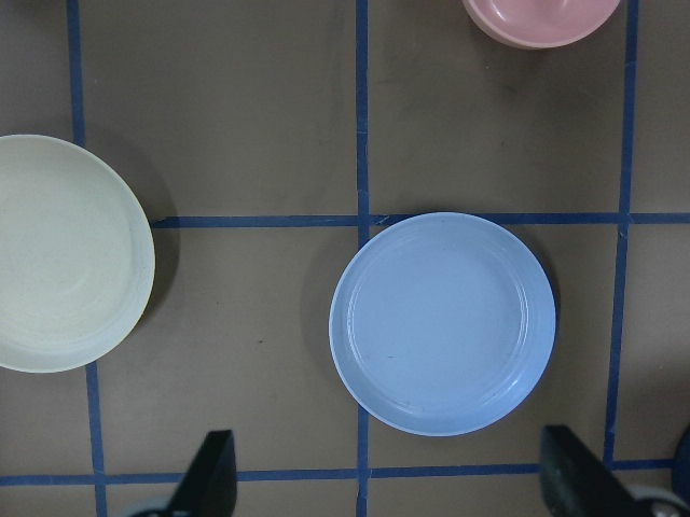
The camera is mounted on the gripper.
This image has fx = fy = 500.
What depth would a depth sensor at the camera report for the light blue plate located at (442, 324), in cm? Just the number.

46.1

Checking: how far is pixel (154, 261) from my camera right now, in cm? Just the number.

42.2

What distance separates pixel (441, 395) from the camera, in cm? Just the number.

46.7

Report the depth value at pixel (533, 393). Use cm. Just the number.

47.5

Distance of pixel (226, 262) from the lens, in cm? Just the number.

44.9

